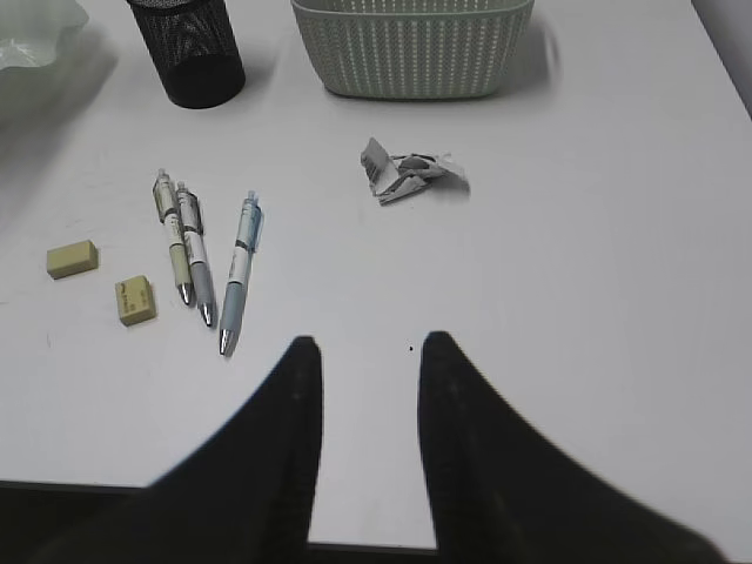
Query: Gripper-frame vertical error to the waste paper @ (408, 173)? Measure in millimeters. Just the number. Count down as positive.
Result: +46
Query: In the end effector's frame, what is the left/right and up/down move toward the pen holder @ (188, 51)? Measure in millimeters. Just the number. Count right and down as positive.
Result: (-146, -32)
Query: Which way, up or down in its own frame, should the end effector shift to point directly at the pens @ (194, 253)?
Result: down
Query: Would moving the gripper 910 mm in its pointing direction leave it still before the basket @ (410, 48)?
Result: No.
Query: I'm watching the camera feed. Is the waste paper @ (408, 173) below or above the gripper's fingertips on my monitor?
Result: Above.
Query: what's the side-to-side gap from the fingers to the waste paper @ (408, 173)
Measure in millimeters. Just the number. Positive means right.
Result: +32
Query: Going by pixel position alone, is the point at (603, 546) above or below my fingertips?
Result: Below.
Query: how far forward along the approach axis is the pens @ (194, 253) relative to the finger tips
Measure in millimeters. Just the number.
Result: 280
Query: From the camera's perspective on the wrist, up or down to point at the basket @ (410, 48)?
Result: up
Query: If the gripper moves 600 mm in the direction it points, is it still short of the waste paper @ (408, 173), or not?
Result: No.
